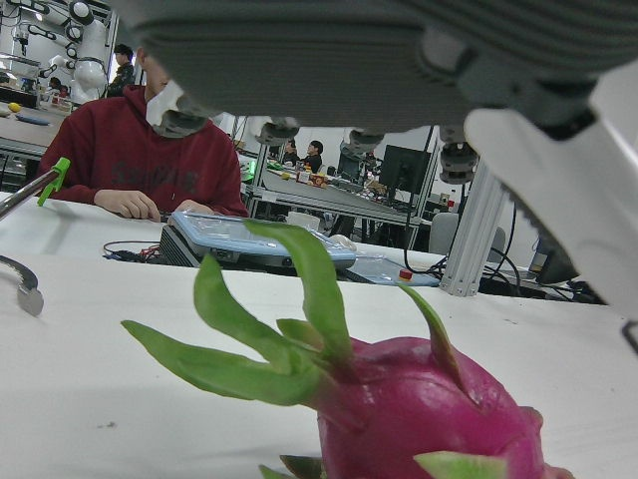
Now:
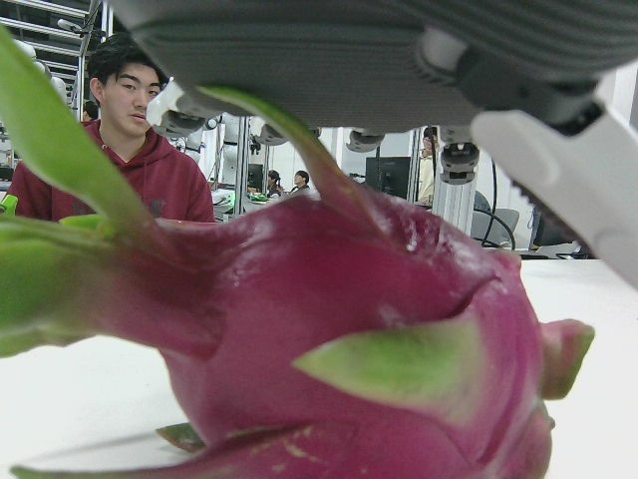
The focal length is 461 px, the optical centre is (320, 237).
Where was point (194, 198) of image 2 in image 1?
[225, 174]
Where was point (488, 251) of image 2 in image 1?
[521, 411]
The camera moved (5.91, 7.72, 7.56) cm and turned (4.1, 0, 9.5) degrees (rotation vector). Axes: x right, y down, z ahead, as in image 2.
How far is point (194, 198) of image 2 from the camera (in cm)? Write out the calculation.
In image 1: (225, 174)
Lens distortion: small
With the camera's turn undone = (225, 174) rotated by (-4.1, 0, -9.5) degrees = (219, 224)
Disparity in y = 224 − 198 = 26 px
Pixels from centre = 224 − 237 = -13 px
Depth = (focal length × move down − pixels from centre × move ahead) / disparity = (461 × 7.72 − (-13) × 7.56) / 26 = (3558.92 − (-98.28)) / 26 = 3657.2 / 26 = 140.7 cm
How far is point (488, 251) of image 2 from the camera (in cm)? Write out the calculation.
In image 1: (521, 411)
Lens distortion: small
With the camera's turn undone = (521, 411) rotated by (-4.1, 0, -9.5) degrees = (556, 413)
Disparity in y = 413 − 251 = 162 px
Pixels from centre = 413 − 237 = 176 px
Depth = (focal length × move down − pixels from centre × move ahead) / disparity = (461 × 7.72 − 176 × 7.56) / 162 = (3558.92 − 1330.56) / 162 = 2228.36 / 162 = 13.8 cm
